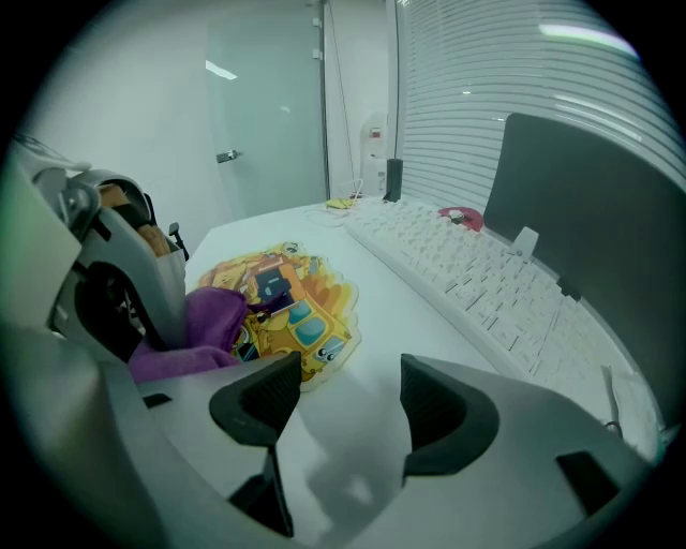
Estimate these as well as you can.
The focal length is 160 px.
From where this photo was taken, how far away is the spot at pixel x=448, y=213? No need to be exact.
0.28 meters
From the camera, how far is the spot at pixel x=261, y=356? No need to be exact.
0.11 meters
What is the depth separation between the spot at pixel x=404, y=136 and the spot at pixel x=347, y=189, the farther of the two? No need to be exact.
1.22 meters
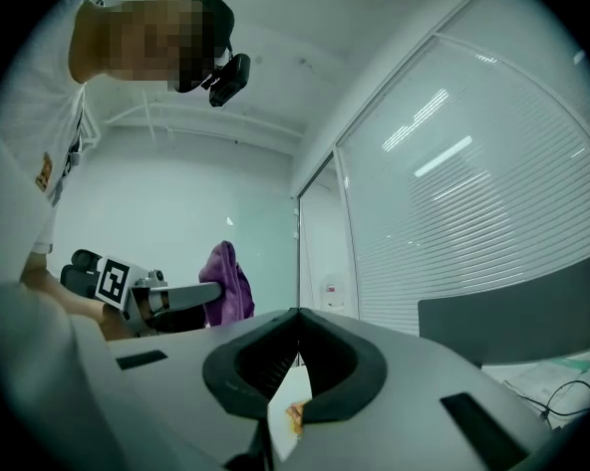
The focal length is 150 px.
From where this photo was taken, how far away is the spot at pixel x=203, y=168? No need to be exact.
1.84 meters
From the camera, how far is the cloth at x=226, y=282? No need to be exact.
0.20 meters
